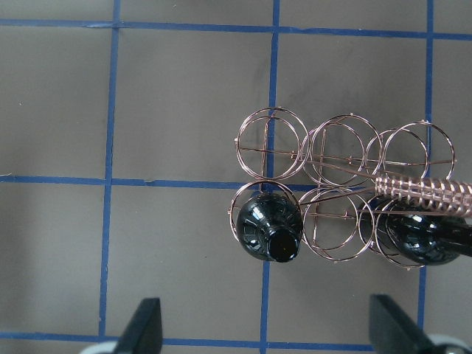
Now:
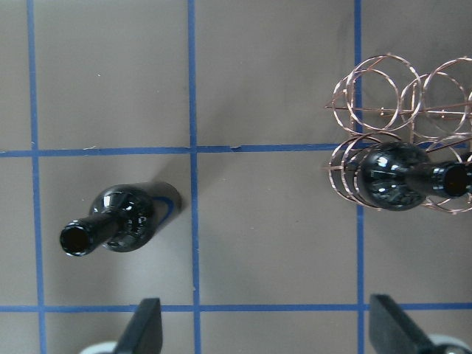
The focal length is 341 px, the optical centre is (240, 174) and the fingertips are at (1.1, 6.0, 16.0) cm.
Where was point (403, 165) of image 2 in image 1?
[268, 219]
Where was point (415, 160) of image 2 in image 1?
[281, 215]
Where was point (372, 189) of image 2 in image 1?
[245, 240]
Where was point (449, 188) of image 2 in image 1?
[278, 252]
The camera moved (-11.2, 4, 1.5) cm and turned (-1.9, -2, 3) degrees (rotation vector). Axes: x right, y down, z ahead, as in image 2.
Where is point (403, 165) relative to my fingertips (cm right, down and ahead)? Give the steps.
In image 1: (268, 219)
Lens distortion: small
Without the rotation = (268, 219) rotated by (1.9, 2, -3) degrees = (282, 206)
Parallax in x = 282 − 403 = -121 px
Pixels from centre = 282 − 240 = 42 px
Depth = (focal length × move right − pixels from centre × move ahead) ÷ parallax = (341 × (-11.2) − 42 × 1.5) ÷ (-121) = (-3819.2 − 63) ÷ (-121) = -3882.2 ÷ (-121) = 32.1 cm
Right of the camera = (x − centre x) × depth ÷ focal length = (403 − 240) × 32.1 ÷ 341 = 15.3 cm
Down from the camera = (y − centre y) × depth ÷ focal length = (165 − 174) × 32.1 ÷ 341 = -0.8 cm
Offset = (right, down, depth) − fingertips = (15.3, -0.8, 32.1) − (1.1, 6.0, 16.0) = (14.2, -6.8, 16.1) cm
Between the fingers? no
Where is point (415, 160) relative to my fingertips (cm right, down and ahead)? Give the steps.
In image 1: (281, 215)
Lens distortion: small
Without the rotation = (281, 215) rotated by (1.9, 2, -3) degrees = (295, 201)
Parallax in x = 295 − 415 = -120 px
Pixels from centre = 295 − 240 = 55 px
Depth = (focal length × move right − pixels from centre × move ahead) ÷ parallax = (341 × (-11.2) − 55 × 1.5) ÷ (-120) = (-3819.2 − 82.5) ÷ (-120) = -3901.7 ÷ (-120) = 32.5 cm
Right of the camera = (x − centre x) × depth ÷ focal length = (415 − 240) × 32.5 ÷ 341 = 16.7 cm
Down from the camera = (y − centre y) × depth ÷ focal length = (160 − 174) × 32.5 ÷ 341 = -1.3 cm
Offset = (right, down, depth) − fingertips = (16.7, -1.3, 32.5) − (1.1, 6.0, 16.0) = (15.6, -7.3, 16.5) cm
Between the fingers? no
